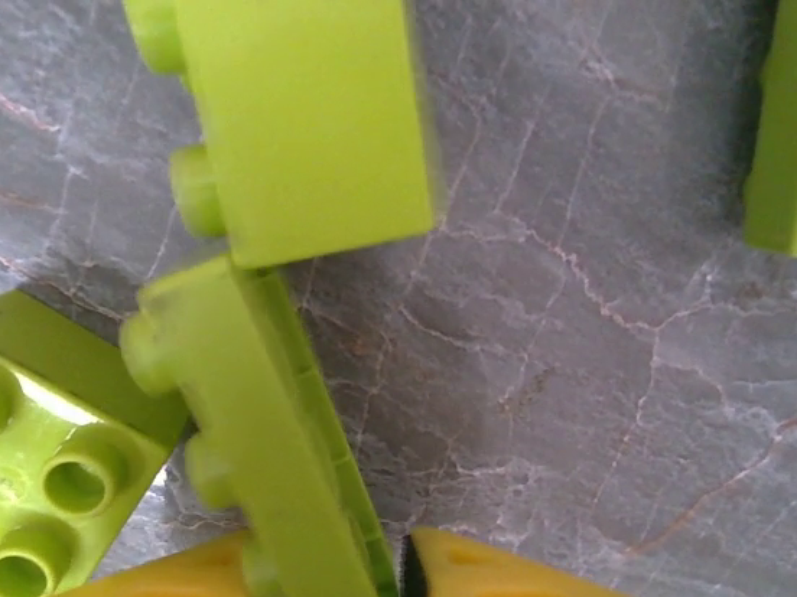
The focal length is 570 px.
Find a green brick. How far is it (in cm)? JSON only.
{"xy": [773, 179], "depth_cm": 7.5}
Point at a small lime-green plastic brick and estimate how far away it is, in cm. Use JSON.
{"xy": [22, 446], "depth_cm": 7.1}
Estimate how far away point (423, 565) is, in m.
0.077
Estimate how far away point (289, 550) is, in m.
0.063
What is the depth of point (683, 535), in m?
0.103
